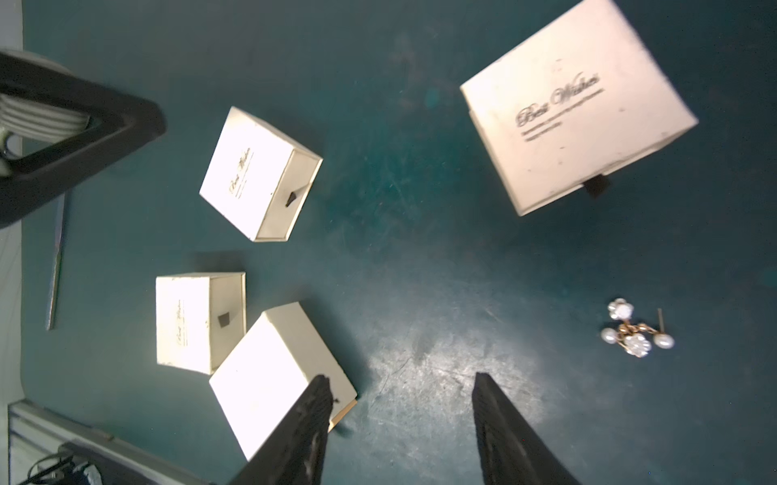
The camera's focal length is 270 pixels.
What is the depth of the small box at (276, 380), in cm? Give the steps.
Physical size: about 10.2 cm
Edges: (222, 408), (331, 354)
Apparent size = sqrt((331 - 222)^2 + (408 - 354)^2) = 122 px
Depth = focal length * physical size / apparent size = 270 * 10.2 / 122 = 22.6 cm
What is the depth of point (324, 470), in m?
0.231
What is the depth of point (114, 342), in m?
0.358
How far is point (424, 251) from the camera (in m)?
0.202
